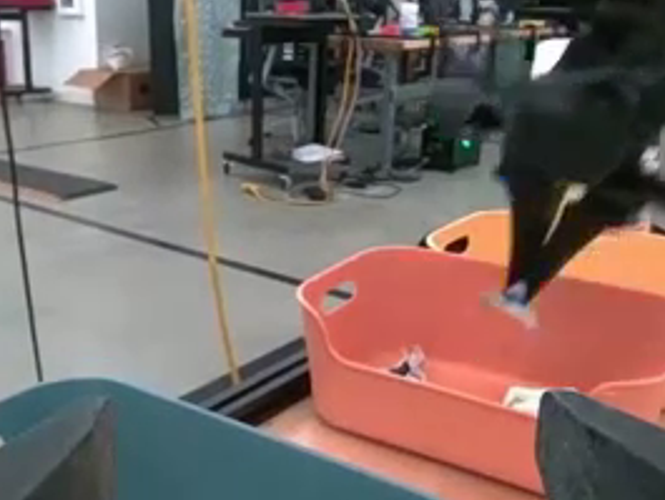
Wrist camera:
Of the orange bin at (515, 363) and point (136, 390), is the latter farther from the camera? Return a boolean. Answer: False
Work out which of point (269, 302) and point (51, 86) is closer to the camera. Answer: Point (269, 302).
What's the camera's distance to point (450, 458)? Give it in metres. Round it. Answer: ~0.4 m.
